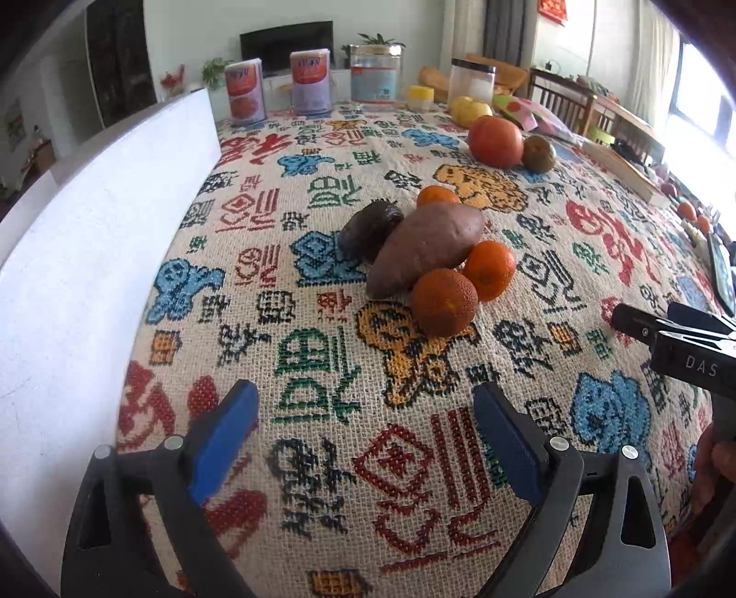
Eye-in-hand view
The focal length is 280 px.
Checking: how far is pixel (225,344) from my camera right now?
13.4 cm
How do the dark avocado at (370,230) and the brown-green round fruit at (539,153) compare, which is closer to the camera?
the dark avocado
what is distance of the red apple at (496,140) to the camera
24.2 cm
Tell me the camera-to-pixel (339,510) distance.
8.8 cm
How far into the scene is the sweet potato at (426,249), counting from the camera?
13.4 cm
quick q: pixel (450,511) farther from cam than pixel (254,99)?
nope
